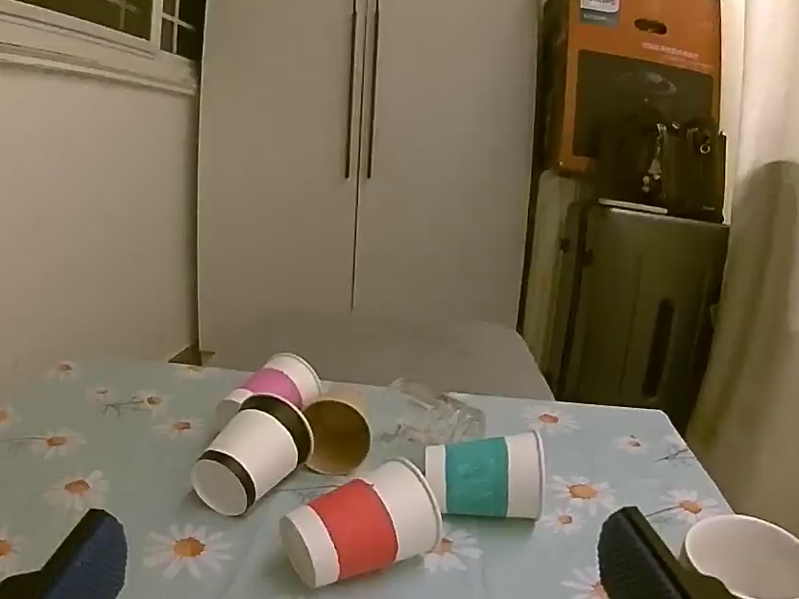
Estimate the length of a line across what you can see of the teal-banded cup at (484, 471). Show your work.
Physical size ≈ 6.0 cm
Endpoints: (484, 439), (484, 515)
Size in pixels = 515 - 439 = 76 px
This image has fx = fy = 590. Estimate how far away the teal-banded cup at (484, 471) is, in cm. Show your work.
Depth = focal length × physical size / size in pixels = 590 × 6.0 / 76 = 46.6 cm
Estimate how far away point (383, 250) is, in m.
1.732
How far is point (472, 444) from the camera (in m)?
0.449
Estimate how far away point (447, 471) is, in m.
0.437
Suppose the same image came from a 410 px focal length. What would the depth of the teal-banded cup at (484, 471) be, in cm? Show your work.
Depth = focal length × physical size / size in pixels = 410 × 6.0 / 76 = 32.4 cm
